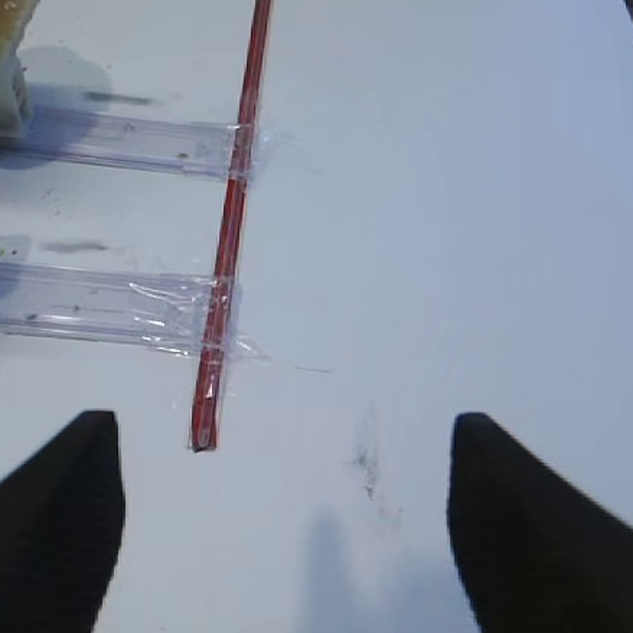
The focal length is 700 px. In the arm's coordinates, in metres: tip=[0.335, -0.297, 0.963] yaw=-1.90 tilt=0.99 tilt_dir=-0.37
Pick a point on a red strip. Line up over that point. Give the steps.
Red strip: at (240, 192)
Spot straight below the gripper: (253, 622)
Offset right in the image: about -0.012 m
Offset up in the image: about 0.200 m
Image right, in the arm's axes = (cos(yaw), sin(yaw)) = (cos(-1.90), sin(-1.90)) = (-0.323, -0.946)
Image up, in the arm's axes = (-sin(yaw), cos(yaw)) = (0.946, -0.323)
Move = offset right * image right + offset up * image up = -0.012 * (-0.323, -0.946) + 0.200 * (0.946, -0.323) = (0.193, -0.053) m
Goal = tip + move = (0.335, -0.297) + (0.193, -0.053) = (0.528, -0.350) m
Length of the move = sqrt(0.193^2 + (-0.053)^2) = 0.200 m
Lined up before moving (within 0.02 m)? 0.200 >= 0.02, so no
